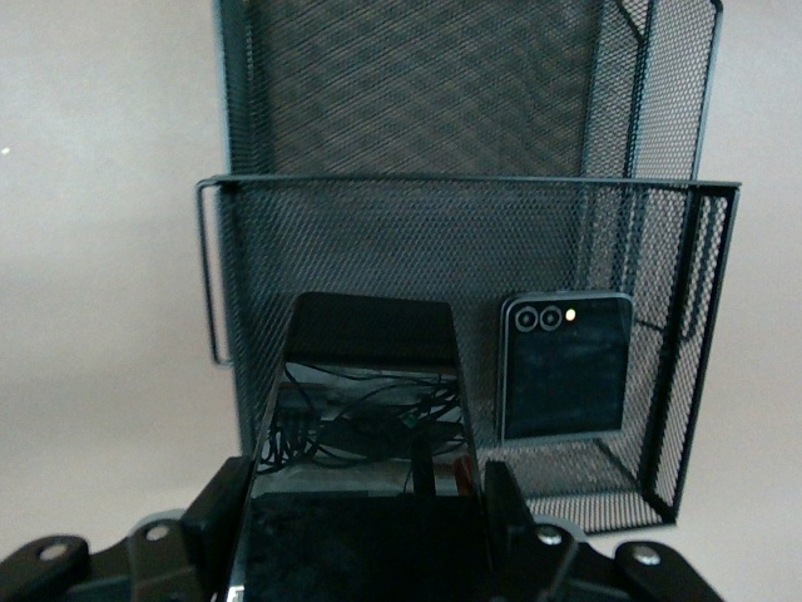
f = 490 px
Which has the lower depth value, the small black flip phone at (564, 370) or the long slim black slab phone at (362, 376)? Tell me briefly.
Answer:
The long slim black slab phone, I think.
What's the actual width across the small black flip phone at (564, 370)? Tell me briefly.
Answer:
About 3.1 inches, judging by the image.
